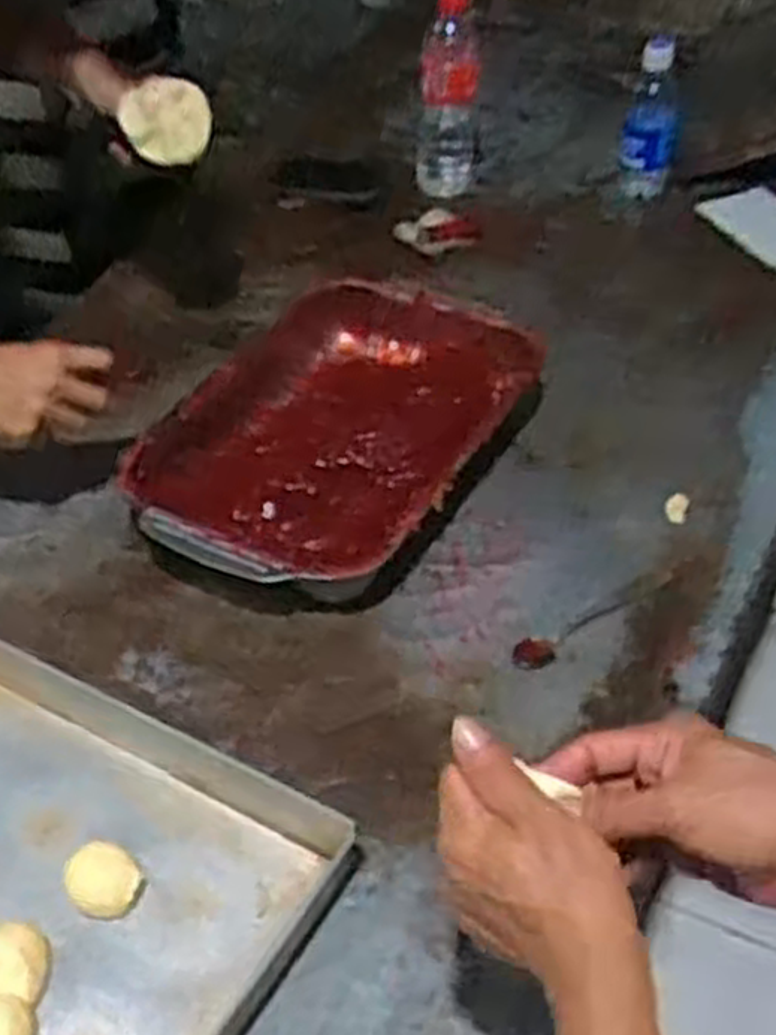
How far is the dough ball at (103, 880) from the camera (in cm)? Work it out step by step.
Edge pixels: (62, 880), (144, 880)
Actual size parallel to the image plane ≈ 5.8 cm
Apparent size = 144 - 62 = 82 px
Focal length ≈ 1140 px
Distance from the camera = focal length * actual size / apparent size = 1140 * 5.8 / 82 = 80.6 cm
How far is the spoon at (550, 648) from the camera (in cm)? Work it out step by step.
Edge pixels: (510, 661), (673, 576)
Actual size parallel to the image plane ≈ 15.4 cm
Apparent size = sqrt((673 - 510)^2 + (661 - 576)^2) = 184 px
Distance from the camera = focal length * actual size / apparent size = 1140 * 15.4 / 184 = 95.4 cm
